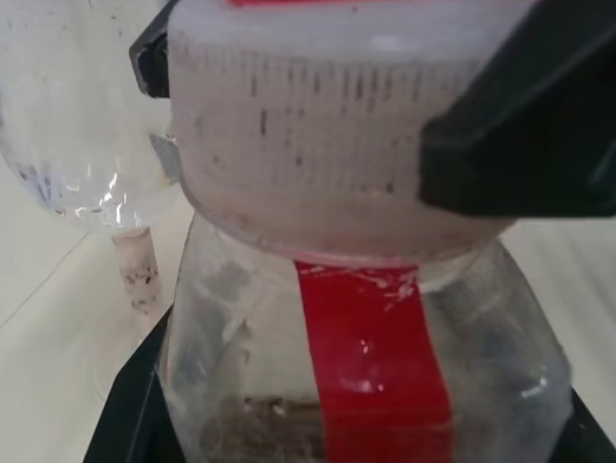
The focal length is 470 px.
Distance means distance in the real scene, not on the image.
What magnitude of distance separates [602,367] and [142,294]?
0.221 m

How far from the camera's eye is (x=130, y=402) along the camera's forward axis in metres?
0.060

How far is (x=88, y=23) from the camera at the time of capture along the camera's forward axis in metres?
0.129

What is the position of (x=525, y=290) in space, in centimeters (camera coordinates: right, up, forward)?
(3.2, -0.9, 7.0)

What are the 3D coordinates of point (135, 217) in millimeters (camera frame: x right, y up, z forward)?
(-63, 5, 166)

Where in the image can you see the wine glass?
[70, 88]

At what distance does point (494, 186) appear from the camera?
0.042 metres

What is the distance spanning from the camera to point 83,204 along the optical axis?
15.5 centimetres

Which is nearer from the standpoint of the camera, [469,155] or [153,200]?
[469,155]

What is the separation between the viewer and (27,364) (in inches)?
8.62

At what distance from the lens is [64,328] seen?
0.780 feet

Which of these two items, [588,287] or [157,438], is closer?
[157,438]

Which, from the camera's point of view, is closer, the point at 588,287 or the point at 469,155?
the point at 469,155

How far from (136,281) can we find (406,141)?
18.3 centimetres

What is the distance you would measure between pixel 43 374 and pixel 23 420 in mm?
24

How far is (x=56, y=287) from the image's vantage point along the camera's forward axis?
26.4 cm

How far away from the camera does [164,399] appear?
5.9 centimetres

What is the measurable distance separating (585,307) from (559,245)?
0.186 ft

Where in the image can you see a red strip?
[371, 396]
